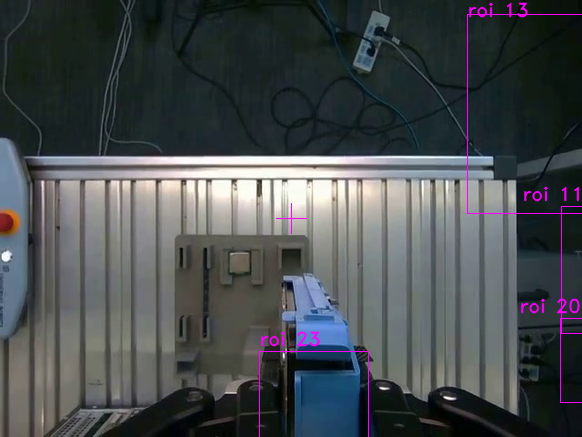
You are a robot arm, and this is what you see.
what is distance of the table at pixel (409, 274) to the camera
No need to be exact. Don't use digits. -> five hundred seventy-seven millimetres
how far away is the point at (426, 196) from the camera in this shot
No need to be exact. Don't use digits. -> five hundred eighty-one millimetres
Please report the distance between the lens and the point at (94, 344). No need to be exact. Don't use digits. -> five hundred sixty-two millimetres
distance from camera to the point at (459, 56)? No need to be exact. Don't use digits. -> one thousand four hundred forty-two millimetres
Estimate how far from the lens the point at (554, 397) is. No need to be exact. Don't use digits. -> one thousand four hundred twenty-five millimetres
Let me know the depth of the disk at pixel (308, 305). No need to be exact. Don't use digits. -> one hundred sixty-four millimetres
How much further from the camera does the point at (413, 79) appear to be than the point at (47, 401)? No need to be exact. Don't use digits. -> eight hundred seventy-five millimetres
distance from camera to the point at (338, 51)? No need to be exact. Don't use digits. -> one thousand four hundred twenty-seven millimetres
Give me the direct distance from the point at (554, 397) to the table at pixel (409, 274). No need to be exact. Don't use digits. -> one thousand three hundred fifty-seven millimetres
